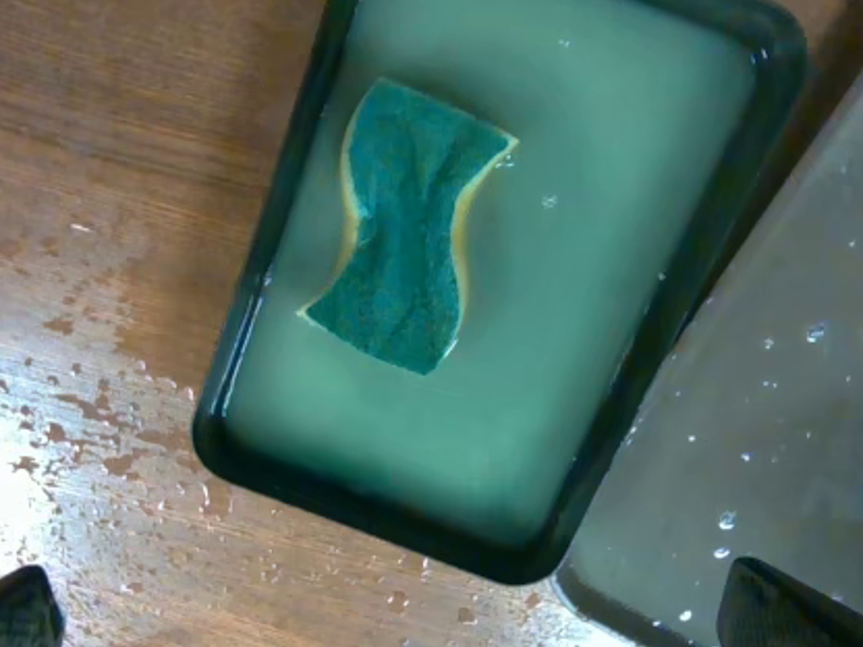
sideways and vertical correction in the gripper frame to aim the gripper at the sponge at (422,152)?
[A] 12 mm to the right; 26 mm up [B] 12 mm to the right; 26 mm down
A
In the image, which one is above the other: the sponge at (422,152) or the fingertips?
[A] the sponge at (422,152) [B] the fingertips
A
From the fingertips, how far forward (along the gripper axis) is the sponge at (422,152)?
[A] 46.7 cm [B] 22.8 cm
B
